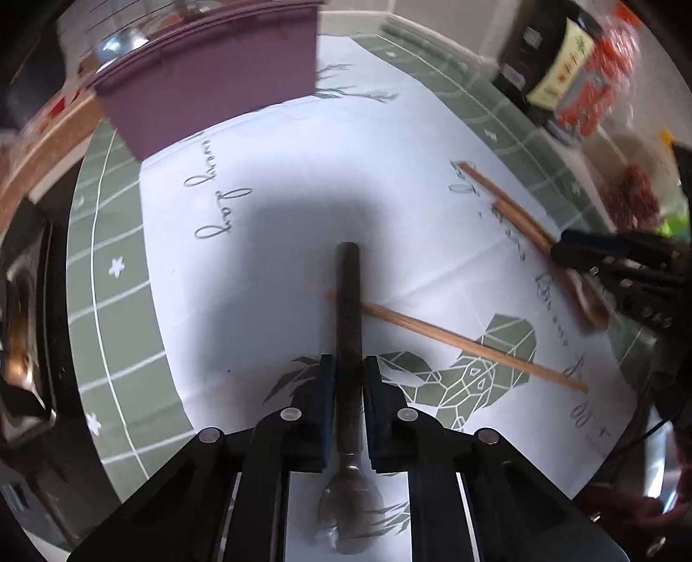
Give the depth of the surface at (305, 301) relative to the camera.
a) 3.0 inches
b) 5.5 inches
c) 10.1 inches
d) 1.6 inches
b
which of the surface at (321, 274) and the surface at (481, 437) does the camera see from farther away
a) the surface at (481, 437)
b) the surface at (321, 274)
b
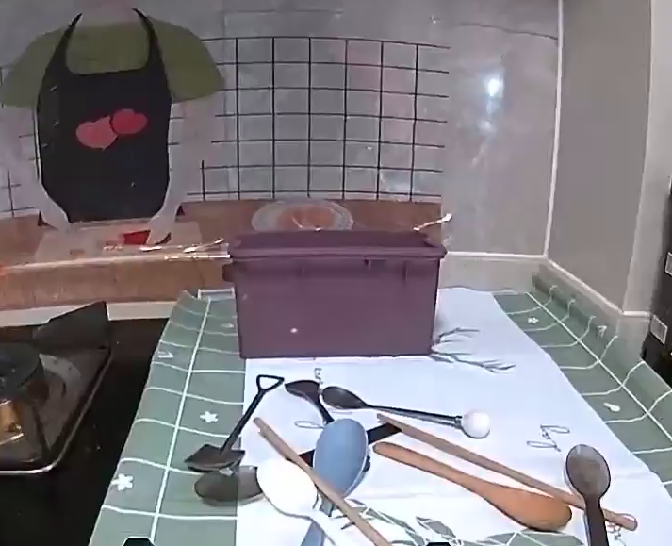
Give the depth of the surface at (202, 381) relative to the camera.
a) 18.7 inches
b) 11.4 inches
a
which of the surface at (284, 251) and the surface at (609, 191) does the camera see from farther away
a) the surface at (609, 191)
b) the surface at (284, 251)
a
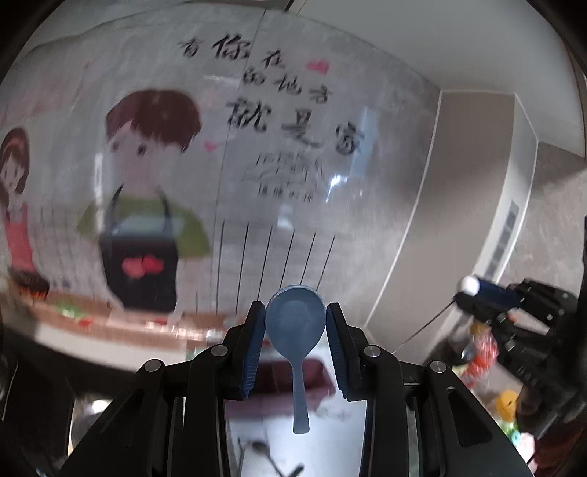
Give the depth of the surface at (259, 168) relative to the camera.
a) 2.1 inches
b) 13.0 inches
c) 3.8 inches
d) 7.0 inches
b
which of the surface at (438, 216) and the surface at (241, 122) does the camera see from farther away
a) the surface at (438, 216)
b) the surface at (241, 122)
a
